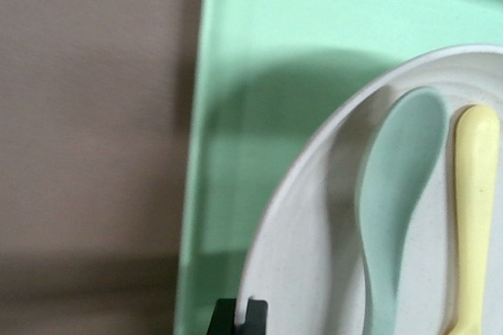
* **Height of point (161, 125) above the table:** 0 mm
